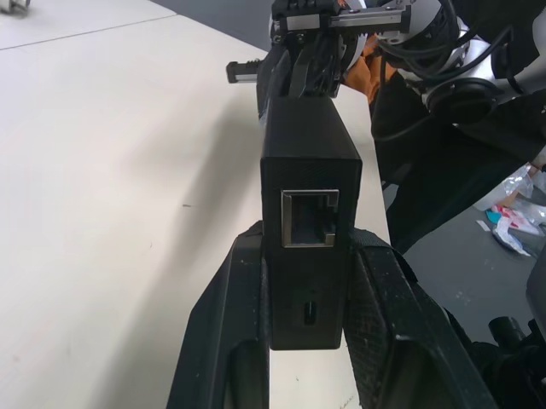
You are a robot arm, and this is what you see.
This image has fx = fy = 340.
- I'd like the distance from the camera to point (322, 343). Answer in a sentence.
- Point (322, 343) lies at roughly 88 mm from the camera.
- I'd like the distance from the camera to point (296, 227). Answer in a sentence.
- Point (296, 227) lies at roughly 75 mm from the camera.
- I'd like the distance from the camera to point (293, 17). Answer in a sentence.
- Point (293, 17) lies at roughly 195 mm from the camera.
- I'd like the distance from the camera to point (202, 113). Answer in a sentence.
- Point (202, 113) lies at roughly 340 mm from the camera.
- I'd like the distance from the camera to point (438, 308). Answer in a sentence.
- Point (438, 308) lies at roughly 62 mm from the camera.
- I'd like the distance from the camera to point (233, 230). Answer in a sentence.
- Point (233, 230) lies at roughly 232 mm from the camera.
